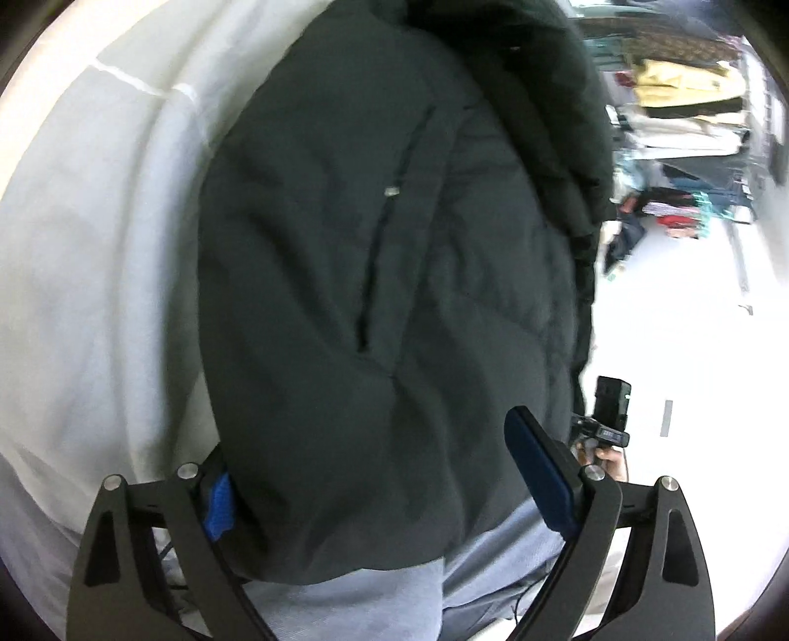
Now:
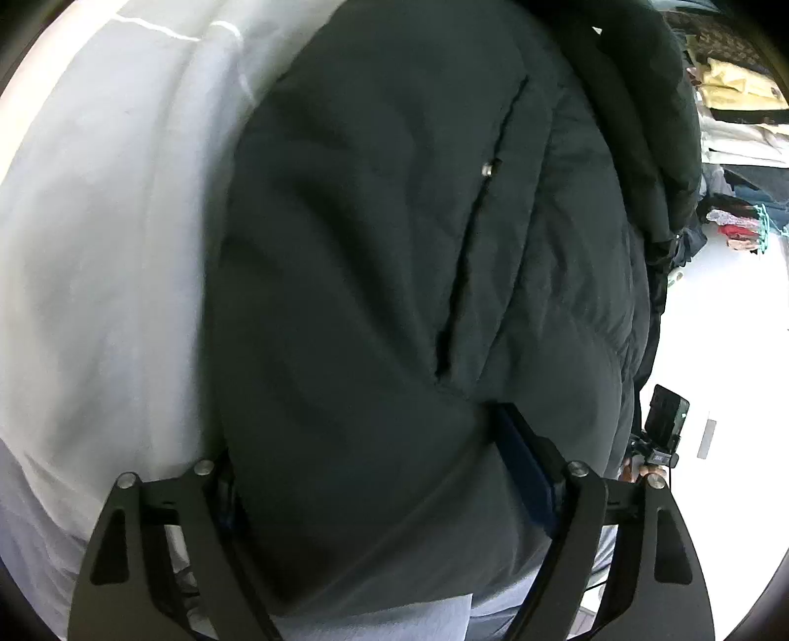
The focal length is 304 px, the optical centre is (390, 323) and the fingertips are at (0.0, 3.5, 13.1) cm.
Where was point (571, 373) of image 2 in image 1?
[482, 353]
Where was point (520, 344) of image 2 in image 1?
[432, 328]
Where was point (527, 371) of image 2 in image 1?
[439, 349]
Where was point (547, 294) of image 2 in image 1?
[450, 286]
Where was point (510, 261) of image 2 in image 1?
[411, 261]
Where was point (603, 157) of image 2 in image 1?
[504, 166]
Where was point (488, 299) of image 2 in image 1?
[397, 292]
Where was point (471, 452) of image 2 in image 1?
[400, 419]
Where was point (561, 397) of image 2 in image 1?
[474, 371]
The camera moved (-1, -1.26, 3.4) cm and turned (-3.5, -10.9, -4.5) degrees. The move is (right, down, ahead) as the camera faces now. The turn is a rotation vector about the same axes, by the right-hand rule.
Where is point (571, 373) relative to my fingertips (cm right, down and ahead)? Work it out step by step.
Same point in image 1: (482, 353)
Lens distortion: too large to triangulate
Depth by eye ≈ 13.7 cm
Right of the camera ≈ 9.5 cm
Down from the camera ≈ 2.6 cm
From the fingertips = (right, down, depth) - fingertips = (9.5, 2.6, 13.7) - (0.0, 3.5, 13.1) = (9.5, -0.9, 0.6) cm
Between the fingers? no
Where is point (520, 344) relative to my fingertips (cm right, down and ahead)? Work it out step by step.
Same point in image 1: (432, 328)
Lens distortion: too large to triangulate
Depth by eye ≈ 12.6 cm
Right of the camera ≈ 5.7 cm
Down from the camera ≈ 0.9 cm
From the fingertips = (right, down, depth) - fingertips = (5.7, 0.9, 12.6) - (0.0, 3.5, 13.1) = (5.7, -2.6, -0.5) cm
Between the fingers? no
